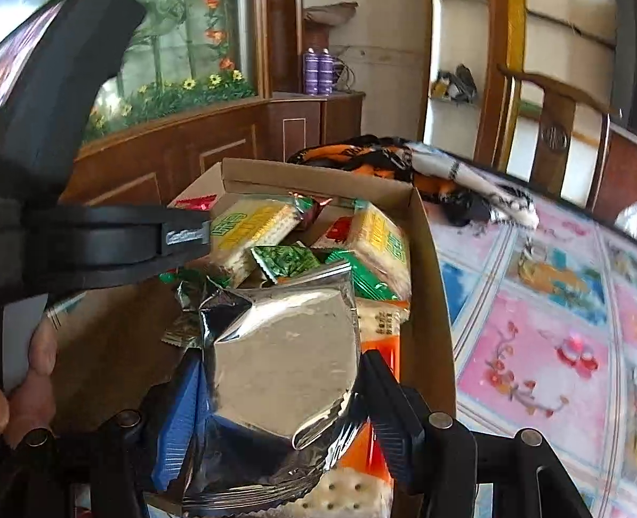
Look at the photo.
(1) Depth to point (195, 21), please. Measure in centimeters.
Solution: Roughly 89.1 cm
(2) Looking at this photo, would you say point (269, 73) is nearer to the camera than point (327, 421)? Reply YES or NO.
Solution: NO
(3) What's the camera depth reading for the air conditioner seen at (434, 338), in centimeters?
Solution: This image doesn't seem to have an air conditioner in it.
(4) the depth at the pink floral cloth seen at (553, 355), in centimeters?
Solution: Roughly 19.4 cm
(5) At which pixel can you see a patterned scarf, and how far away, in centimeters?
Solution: (446, 179), 37.4 cm
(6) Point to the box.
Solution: (437, 328)
